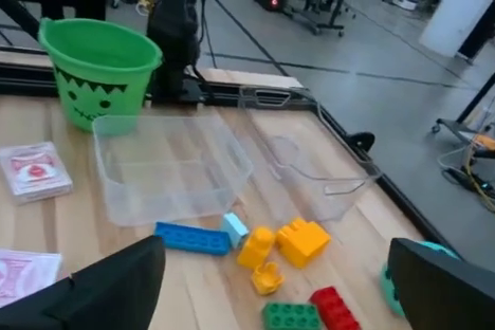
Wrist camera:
### To get my fingers lined up with the green brick at (290,318), which way and how far do I move sideways? Measure in centimetres. Count right as positive.
4.0

### Sideways distance, fingertips to the blue brick at (188,238)? Measure in centimetres. Count right as positive.
-8.7

### would 45 cm of forward travel leave the gripper short of the green brick at (290,318)
No.

### how far away is the blue brick at (188,238) from the camera in this shot
Measure in centimetres.
45.4

### Give the vertical distance between the gripper's pointing direction and the green brick at (290,318) in the hand-mounted camera view. Measure in centimetres. Count down as positive.
22.1

